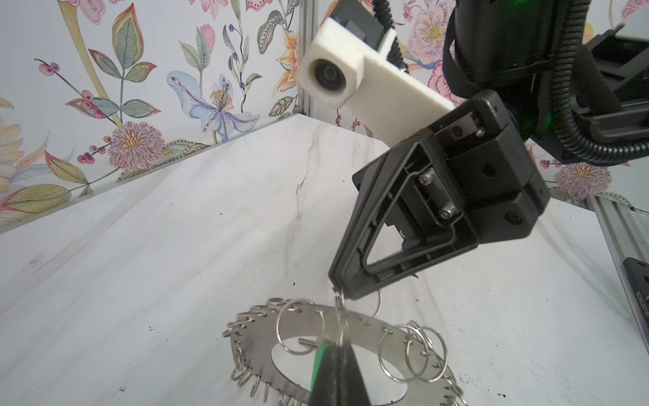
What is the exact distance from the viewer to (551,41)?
15.0 centimetres

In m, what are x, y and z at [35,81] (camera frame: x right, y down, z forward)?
(-0.363, -0.142, 0.364)

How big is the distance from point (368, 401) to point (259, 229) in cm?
33.9

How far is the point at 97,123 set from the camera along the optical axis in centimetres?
43.2

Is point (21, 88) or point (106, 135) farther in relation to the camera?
point (106, 135)

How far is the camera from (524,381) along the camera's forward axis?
9.75 inches

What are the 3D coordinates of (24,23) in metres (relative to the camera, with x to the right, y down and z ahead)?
(-0.351, -0.195, 0.340)

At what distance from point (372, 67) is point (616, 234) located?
58.3cm

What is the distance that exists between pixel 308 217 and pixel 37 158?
0.372 m

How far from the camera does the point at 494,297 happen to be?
1.057 feet

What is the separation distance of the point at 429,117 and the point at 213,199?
0.369 m

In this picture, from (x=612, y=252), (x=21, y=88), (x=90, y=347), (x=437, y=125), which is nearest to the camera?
(x=437, y=125)

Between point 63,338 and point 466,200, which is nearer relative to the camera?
point 466,200

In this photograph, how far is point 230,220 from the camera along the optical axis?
399mm

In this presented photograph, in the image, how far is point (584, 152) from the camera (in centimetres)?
16.6

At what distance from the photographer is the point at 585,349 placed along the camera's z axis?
0.276m

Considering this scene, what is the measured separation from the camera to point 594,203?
525 mm

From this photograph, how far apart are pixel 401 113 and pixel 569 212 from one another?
52.9cm

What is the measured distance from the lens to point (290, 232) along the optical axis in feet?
1.279

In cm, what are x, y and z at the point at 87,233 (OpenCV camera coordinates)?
(-30.0, 3.7, 36.1)

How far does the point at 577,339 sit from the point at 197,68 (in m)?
0.689

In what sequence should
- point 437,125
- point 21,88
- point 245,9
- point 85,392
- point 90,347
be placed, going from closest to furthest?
point 437,125 < point 85,392 < point 90,347 < point 21,88 < point 245,9

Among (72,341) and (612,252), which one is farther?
(612,252)
